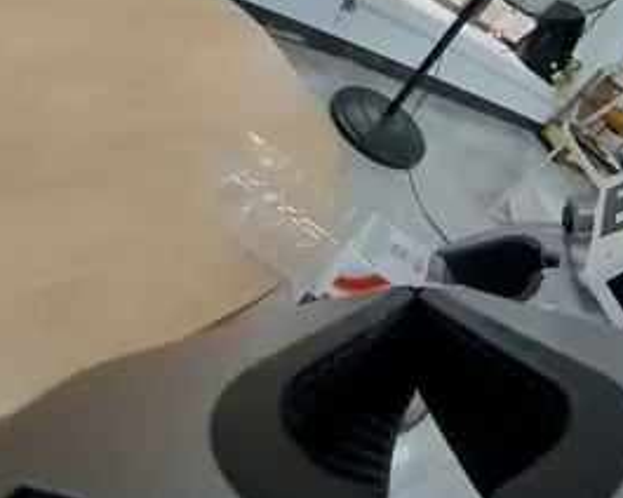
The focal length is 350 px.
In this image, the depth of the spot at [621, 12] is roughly 133.0 centimeters.
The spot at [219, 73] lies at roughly 36.9 centimeters from the camera.
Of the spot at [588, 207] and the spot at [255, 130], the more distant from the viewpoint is the spot at [255, 130].
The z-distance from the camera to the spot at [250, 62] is 40.2 centimeters.
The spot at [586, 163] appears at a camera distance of 88.1 centimeters.
